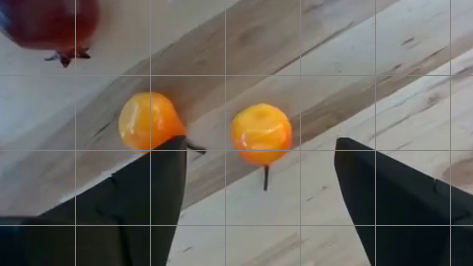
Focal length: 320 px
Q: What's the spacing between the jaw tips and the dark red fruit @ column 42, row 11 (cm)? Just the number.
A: 11.4
